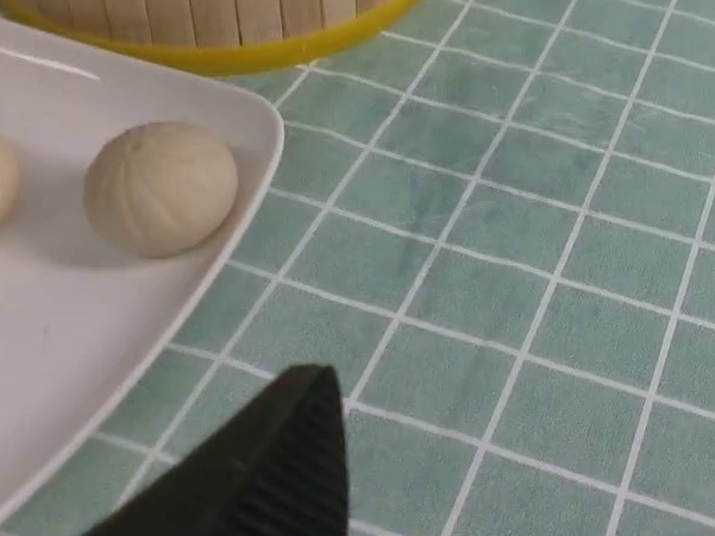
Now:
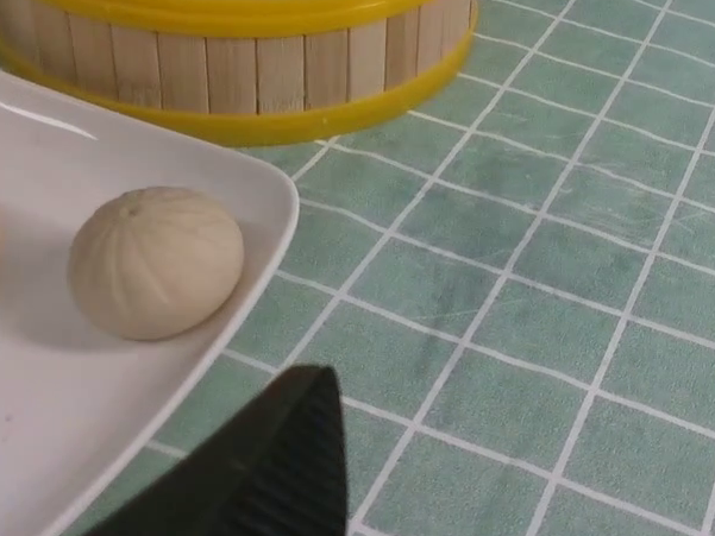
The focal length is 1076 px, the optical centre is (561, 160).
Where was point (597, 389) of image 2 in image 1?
[559, 277]
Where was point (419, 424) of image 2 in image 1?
[403, 316]
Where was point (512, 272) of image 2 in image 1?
[481, 178]
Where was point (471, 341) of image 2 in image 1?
[446, 242]
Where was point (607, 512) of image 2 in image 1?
[567, 381]
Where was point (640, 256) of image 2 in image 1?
[597, 155]
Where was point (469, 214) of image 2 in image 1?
[441, 126]
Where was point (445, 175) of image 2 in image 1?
[417, 91]
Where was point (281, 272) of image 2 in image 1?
[273, 190]
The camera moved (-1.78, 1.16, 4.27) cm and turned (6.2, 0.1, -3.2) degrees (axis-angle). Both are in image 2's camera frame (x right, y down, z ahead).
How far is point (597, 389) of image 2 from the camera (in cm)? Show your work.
In image 1: (559, 277)
Lens distortion: small
Without the rotation = (559, 277) rotated by (-6.2, -0.1, 3.2) degrees = (547, 396)
Disparity in x = 547 - 597 = -50 px
Pixels from centre = 547 - 561 = -14 px
Depth = (focal length * move right - pixels from centre * move ahead) / disparity = (1076 * (-1.78) - (-14) * 4.27) / (-50) = (-1915.28 - (-59.78)) / (-50) = -1855.5 / (-50) = 37.1 cm
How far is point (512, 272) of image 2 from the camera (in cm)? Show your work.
In image 1: (481, 178)
Lens distortion: small
Without the rotation = (481, 178) rotated by (-6.2, -0.1, 3.2) degrees = (474, 290)
Disparity in x = 474 - 512 = -38 px
Pixels from centre = 474 - 561 = -87 px
Depth = (focal length * move right - pixels from centre * move ahead) / disparity = (1076 * (-1.78) - (-87) * 4.27) / (-38) = (-1915.28 - (-371.49)) / (-38) = -1543.79 / (-38) = 40.6 cm
